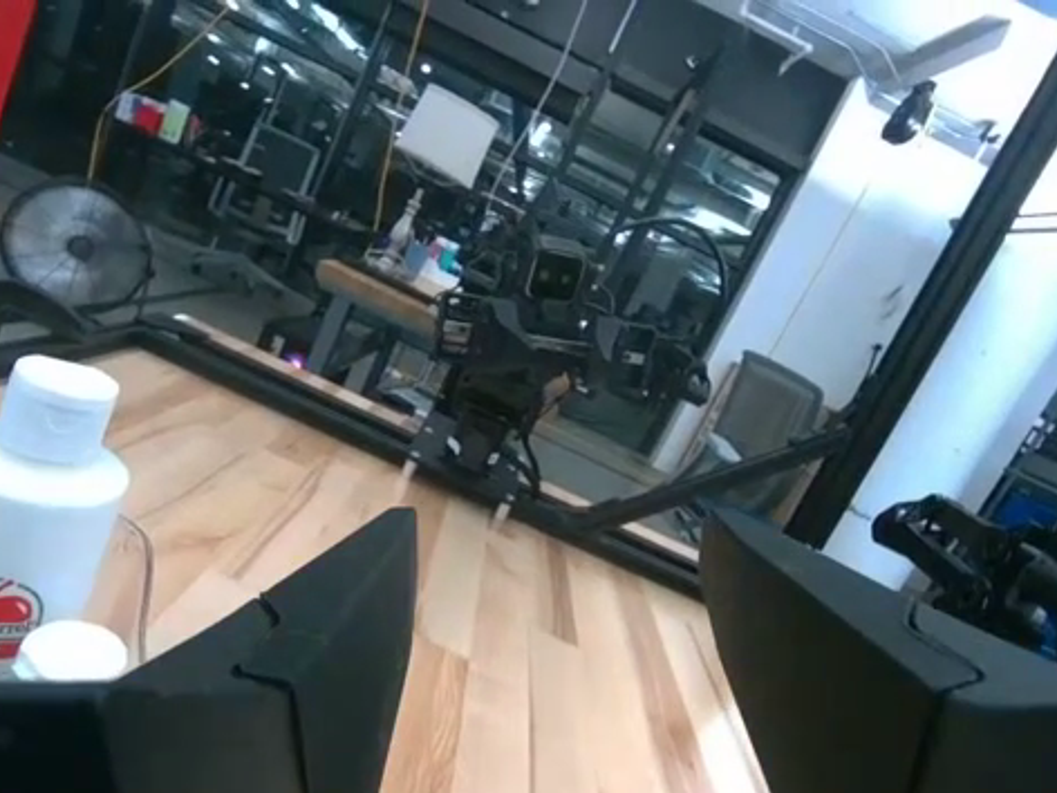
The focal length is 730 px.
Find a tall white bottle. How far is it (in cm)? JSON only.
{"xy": [27, 480], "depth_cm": 19.7}
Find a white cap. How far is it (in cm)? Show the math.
Pixel: (59, 404)
Endpoints: (41, 460), (70, 363)
Apparent size = sqrt((70 - 41)**2 + (460 - 363)**2) = 101 px
Physical size ~ 2.9 cm
Depth = focal length * physical size / apparent size = 730 * 2.9 / 101 = 21.0 cm
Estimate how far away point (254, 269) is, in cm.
469.0
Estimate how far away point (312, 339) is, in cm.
264.0
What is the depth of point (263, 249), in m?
4.701
